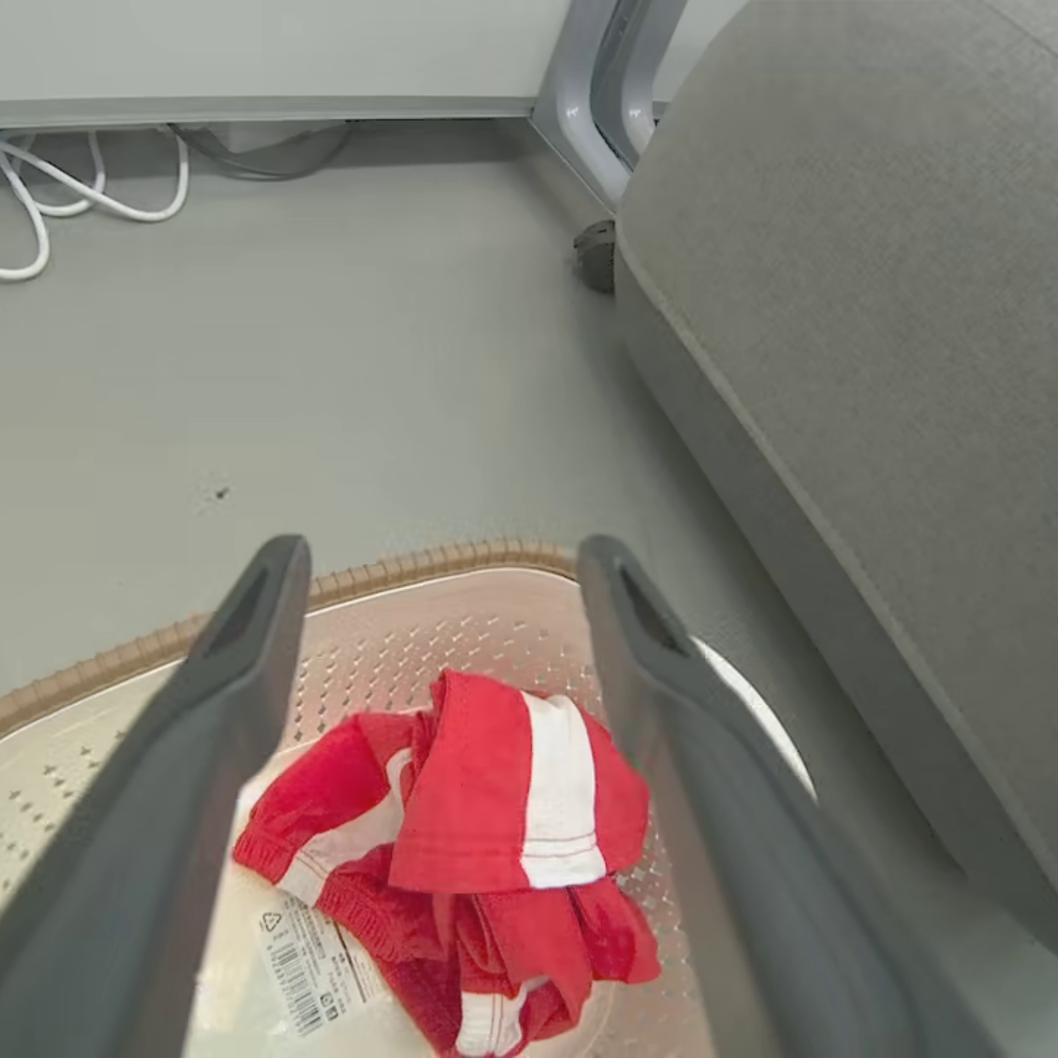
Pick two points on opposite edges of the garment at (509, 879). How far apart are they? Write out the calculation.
Actual size ≈ 15.5 cm
Endpoints: (342, 722), (617, 981)
Size in the image = sqrt((617 - 342)^2 + (981 - 722)^2) = 378 px
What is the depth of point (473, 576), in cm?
29.5
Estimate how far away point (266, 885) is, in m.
0.334
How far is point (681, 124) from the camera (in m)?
0.443
